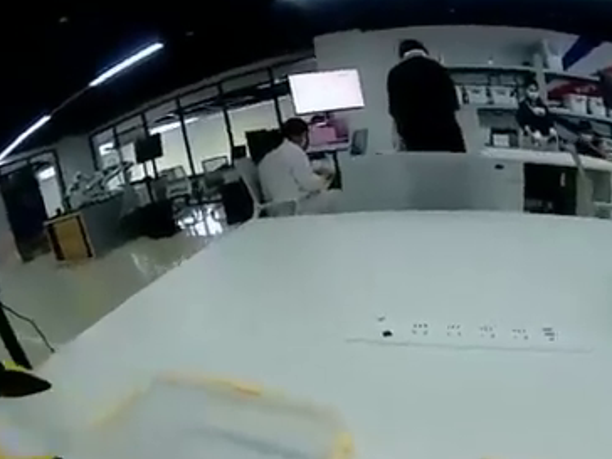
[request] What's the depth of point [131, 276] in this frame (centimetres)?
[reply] About 304.6 centimetres
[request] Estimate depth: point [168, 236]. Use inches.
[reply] About 170.1 inches
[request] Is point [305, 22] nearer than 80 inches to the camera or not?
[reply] No
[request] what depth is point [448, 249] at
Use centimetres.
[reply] About 65.6 centimetres
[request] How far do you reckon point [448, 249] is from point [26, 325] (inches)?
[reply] About 128.4 inches
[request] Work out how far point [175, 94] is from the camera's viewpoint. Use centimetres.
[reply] About 529.6 centimetres
